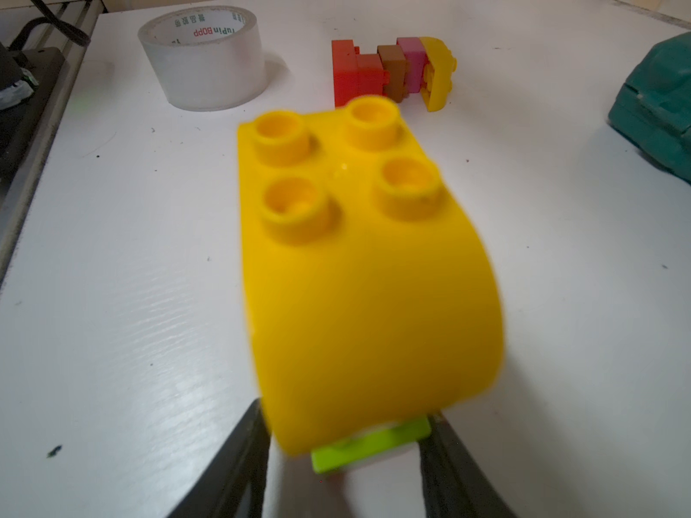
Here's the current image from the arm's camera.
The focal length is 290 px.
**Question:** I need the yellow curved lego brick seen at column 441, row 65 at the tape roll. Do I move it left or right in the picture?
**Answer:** left

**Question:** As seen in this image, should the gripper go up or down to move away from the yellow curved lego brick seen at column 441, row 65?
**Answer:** down

